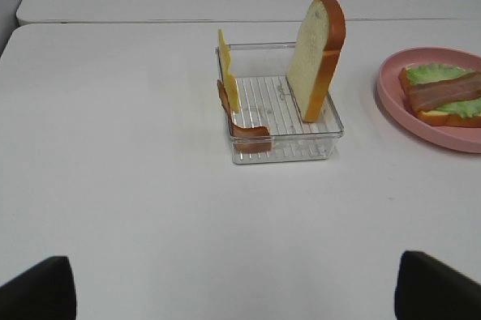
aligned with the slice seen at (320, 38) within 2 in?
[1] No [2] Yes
1
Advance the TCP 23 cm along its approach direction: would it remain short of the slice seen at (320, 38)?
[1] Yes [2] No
1
